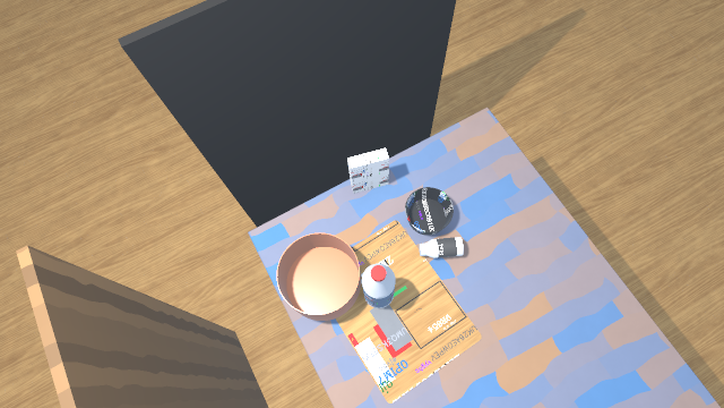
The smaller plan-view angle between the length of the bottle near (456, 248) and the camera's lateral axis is 5 deg.
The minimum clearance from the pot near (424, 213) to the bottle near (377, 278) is 13cm.
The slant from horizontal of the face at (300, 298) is 0 deg.
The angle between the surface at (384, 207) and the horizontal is 0 deg.
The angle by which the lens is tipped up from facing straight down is 22 deg.
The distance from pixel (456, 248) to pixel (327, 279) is 31cm.
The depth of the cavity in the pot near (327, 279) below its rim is 10cm.
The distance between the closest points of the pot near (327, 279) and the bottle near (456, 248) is 15cm.
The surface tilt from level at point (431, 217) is 0 deg.
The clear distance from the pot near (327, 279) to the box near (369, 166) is 15cm.
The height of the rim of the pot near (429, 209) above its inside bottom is 5cm.
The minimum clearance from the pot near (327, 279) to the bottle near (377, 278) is 1cm.
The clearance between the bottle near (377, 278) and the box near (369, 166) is 23cm.
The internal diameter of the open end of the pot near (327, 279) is 18cm.
